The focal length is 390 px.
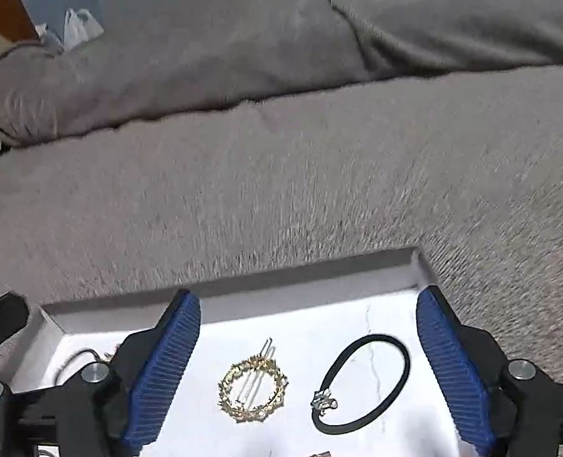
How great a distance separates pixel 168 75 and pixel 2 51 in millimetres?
759

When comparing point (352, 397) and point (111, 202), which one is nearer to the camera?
point (352, 397)

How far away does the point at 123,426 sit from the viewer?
0.215ft

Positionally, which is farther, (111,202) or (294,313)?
(111,202)

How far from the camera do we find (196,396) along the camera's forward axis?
209 mm

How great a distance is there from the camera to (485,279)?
0.214 m

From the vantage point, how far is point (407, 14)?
49.0 centimetres

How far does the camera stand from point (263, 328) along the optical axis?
237 mm

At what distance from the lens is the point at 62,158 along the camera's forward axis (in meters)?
0.642

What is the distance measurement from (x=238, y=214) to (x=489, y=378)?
29.5 centimetres

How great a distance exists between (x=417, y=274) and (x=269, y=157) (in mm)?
255

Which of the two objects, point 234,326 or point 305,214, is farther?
point 305,214

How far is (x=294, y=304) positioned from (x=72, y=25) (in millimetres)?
2070

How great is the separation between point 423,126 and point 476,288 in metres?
0.231

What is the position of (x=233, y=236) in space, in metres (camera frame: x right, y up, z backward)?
(-0.041, -0.007, -0.327)

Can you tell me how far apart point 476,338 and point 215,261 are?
0.244 metres

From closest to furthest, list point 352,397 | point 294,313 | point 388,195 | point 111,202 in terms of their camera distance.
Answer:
point 352,397 < point 294,313 < point 388,195 < point 111,202

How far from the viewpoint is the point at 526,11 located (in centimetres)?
42.7

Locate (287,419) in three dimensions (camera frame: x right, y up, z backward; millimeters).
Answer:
(2, -99, -184)

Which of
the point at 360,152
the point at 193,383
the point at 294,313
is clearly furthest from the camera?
the point at 360,152

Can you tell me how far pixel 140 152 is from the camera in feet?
1.788

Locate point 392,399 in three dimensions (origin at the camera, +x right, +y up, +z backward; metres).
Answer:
(0.053, -0.085, -0.173)

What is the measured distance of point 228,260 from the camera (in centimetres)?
30.2
